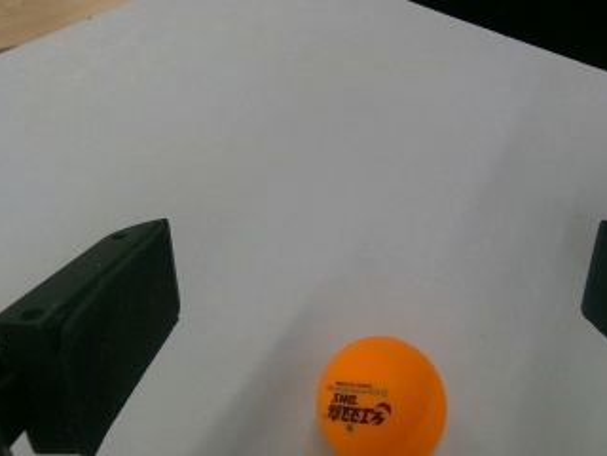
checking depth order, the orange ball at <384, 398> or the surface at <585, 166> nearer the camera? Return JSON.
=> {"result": "orange ball at <384, 398>"}
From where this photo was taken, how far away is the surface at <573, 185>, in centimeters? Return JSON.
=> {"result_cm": 22.4}
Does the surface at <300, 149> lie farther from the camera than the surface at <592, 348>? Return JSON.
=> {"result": true}
